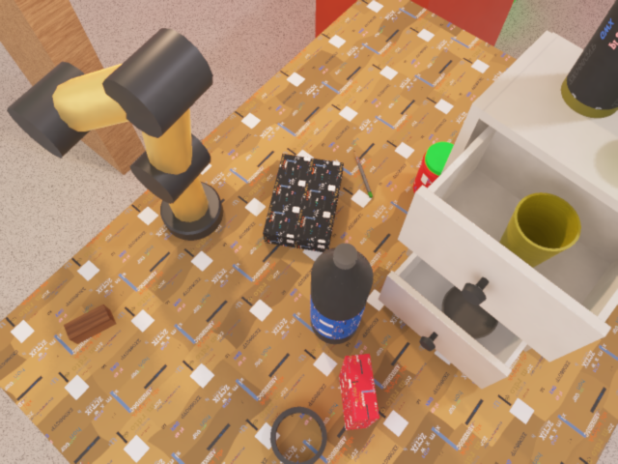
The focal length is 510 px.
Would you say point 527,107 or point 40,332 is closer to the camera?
point 527,107

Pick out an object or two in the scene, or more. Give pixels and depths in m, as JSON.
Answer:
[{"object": "box", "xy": [303, 203], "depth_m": 0.975}, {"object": "cup", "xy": [542, 228], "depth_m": 0.627}]

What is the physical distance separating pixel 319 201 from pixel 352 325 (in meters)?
0.268

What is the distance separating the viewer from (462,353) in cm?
81.0

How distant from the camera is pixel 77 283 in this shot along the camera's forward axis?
3.131ft

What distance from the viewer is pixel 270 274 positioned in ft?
3.157

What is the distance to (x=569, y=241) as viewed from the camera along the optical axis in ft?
1.877

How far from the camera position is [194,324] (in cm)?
92.1

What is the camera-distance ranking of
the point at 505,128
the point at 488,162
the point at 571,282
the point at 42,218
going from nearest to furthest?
1. the point at 505,128
2. the point at 571,282
3. the point at 488,162
4. the point at 42,218

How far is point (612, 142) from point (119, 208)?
5.870ft

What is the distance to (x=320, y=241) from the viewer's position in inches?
37.05

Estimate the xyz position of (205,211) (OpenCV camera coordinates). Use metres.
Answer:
(-0.199, -0.040, 0.974)

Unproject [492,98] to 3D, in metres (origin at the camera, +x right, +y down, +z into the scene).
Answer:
(0.210, -0.153, 0.582)

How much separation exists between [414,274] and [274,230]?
27.2 cm

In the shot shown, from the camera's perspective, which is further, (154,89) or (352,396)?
(352,396)

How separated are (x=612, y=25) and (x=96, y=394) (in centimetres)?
89.4

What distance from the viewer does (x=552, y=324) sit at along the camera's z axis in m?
0.534

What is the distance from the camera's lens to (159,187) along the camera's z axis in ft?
2.670
